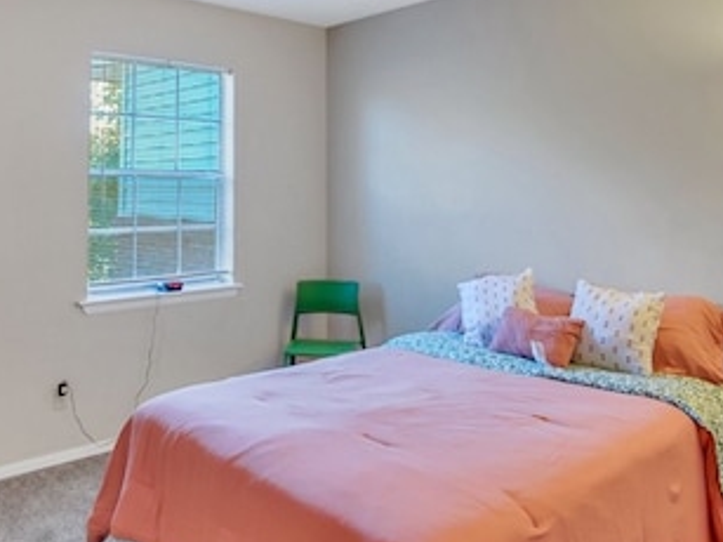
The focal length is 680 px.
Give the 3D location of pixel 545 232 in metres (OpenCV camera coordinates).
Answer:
(0.91, -0.20, 3.49)

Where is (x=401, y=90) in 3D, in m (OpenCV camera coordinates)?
(0.23, -1.09, 4.06)

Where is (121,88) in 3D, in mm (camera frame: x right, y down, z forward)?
(-1328, -1006, 3594)

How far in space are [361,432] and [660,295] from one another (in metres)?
1.53

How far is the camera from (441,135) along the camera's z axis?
12.8 feet

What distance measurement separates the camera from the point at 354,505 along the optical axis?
5.68 feet

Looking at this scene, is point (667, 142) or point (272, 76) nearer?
point (667, 142)

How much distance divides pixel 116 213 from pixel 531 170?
87.4 inches

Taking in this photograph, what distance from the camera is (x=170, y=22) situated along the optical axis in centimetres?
365

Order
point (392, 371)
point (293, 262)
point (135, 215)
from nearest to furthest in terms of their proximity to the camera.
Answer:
1. point (392, 371)
2. point (135, 215)
3. point (293, 262)

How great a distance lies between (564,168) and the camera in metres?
3.40

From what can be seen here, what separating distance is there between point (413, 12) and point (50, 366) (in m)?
2.80

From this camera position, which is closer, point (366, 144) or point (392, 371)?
point (392, 371)

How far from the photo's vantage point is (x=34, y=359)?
10.7ft

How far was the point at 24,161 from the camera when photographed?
10.3 ft

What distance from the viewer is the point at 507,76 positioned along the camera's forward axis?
11.7ft

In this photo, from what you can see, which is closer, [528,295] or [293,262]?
[528,295]

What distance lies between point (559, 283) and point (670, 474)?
4.34 ft

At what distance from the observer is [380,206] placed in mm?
4259

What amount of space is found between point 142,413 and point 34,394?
1.23 m

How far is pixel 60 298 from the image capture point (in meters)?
3.33

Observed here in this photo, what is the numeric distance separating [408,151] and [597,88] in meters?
1.16

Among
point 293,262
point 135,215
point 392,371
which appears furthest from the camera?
point 293,262
